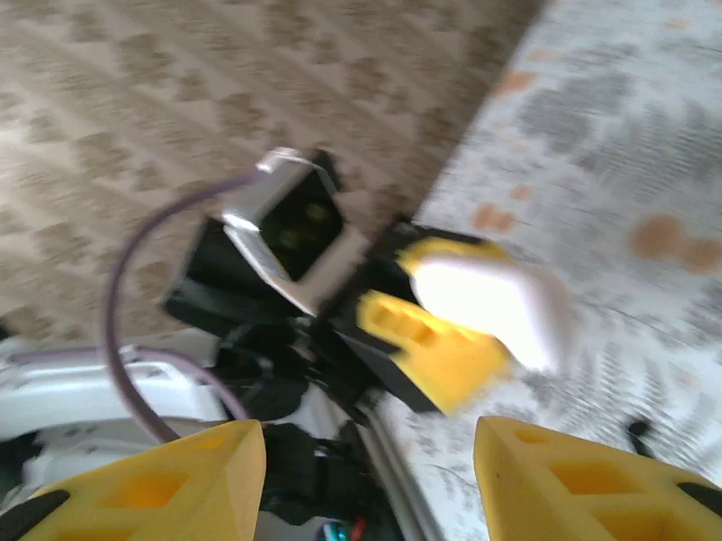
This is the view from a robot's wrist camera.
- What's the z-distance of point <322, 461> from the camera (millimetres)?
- 487 millimetres
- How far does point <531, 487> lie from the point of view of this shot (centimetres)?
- 6.4 centimetres
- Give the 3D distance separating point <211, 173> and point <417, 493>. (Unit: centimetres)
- 50.8 centimetres
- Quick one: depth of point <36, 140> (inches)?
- 22.4 inches
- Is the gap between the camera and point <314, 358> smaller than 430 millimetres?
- Yes
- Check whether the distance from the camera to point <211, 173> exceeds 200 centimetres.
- No
